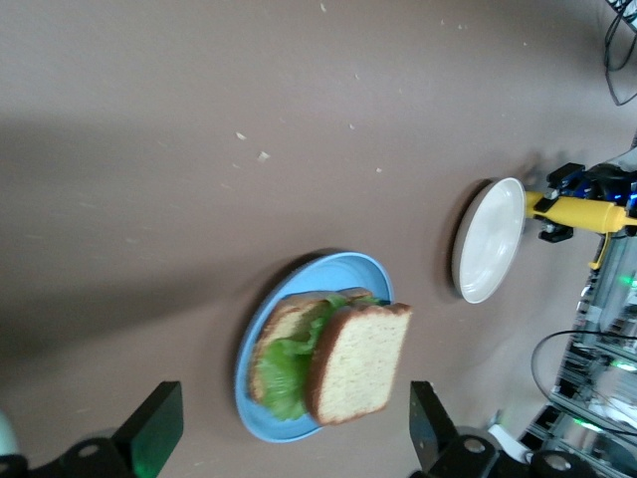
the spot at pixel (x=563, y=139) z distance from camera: 759 mm
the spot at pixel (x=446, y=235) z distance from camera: 527 mm
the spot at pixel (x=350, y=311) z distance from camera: 310 mm
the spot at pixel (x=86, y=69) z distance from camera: 198 mm
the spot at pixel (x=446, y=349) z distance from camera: 650 mm
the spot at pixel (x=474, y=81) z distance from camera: 462 mm
